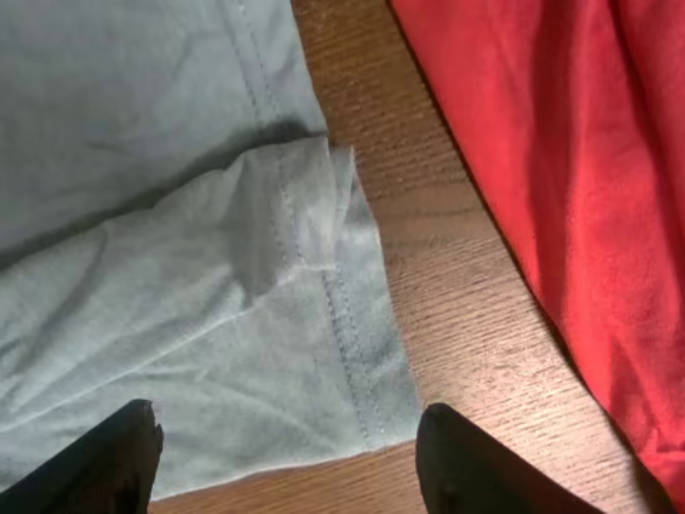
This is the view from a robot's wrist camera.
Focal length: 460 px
Q: How deep is the fabric near [591, 90] relative to the fingertips, in the gripper's pointing direction?
A: 7.7cm.
Q: Tell me the sideways offset of the fabric near [591, 90] relative to the end effector.
A: Right 9.2cm.
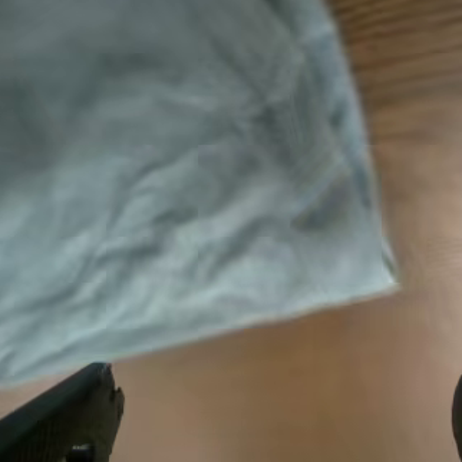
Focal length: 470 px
Q: How deep is the fabric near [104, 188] relative to the fingertips, in the gripper's pointing direction?
A: 4.8cm.
Q: Tell me the sideways offset of the fabric relative to the end effector.
A: Left 5.0cm.
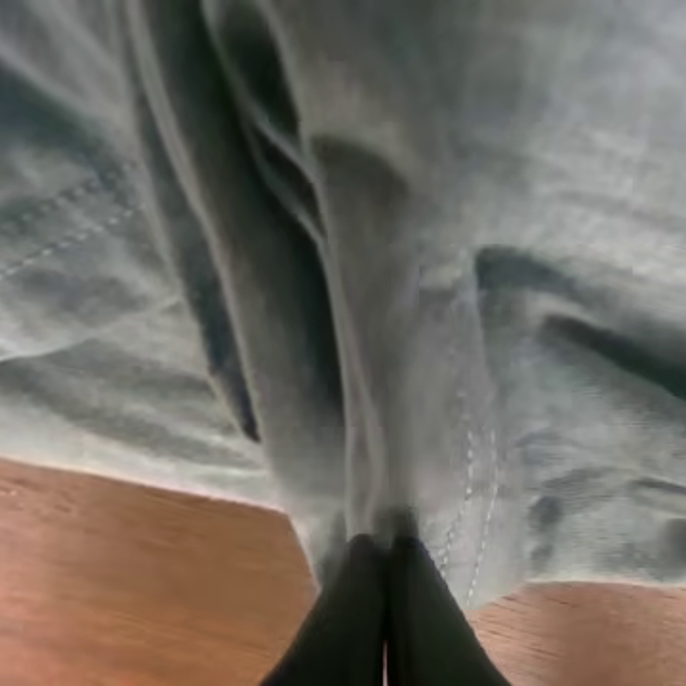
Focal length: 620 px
Q: How deep is the fabric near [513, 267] relative to the fingertips, in the gripper's pointing direction?
A: 1.8cm.
Q: Tell me the sideways offset of the fabric relative to the end effector.
A: Right 2.0cm.
